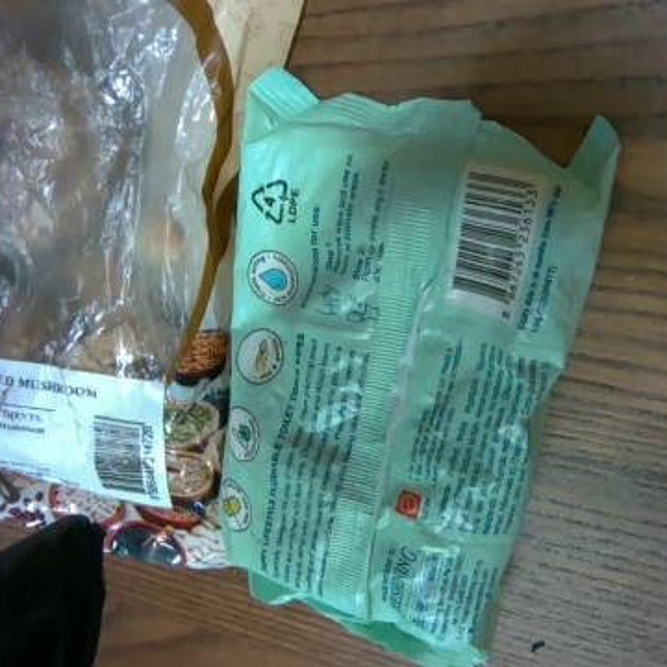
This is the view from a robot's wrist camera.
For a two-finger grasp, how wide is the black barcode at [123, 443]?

1.5 centimetres

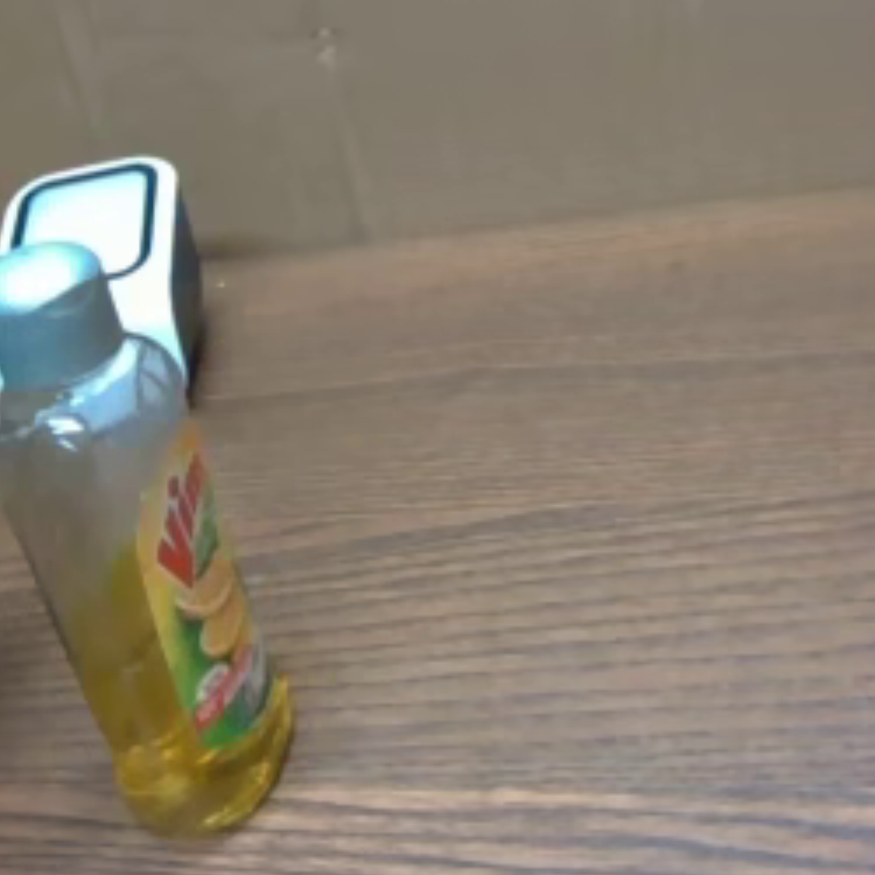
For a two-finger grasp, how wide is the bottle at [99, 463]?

4.7 centimetres

